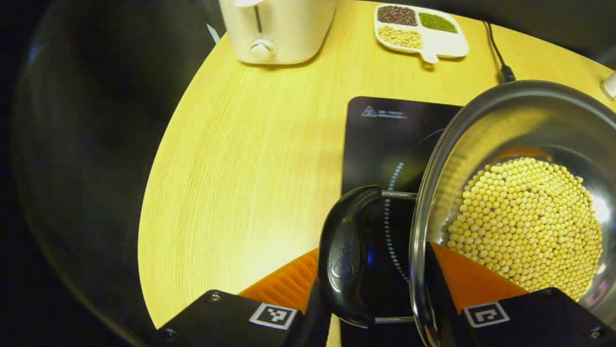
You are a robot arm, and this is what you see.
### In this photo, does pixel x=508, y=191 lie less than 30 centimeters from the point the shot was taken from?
Yes.

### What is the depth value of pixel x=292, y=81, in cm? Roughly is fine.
30

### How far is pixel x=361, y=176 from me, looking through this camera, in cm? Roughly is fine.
20

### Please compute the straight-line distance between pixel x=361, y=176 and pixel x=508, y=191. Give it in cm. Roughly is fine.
12

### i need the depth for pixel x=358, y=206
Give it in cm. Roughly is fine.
12

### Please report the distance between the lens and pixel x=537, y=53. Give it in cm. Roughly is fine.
27

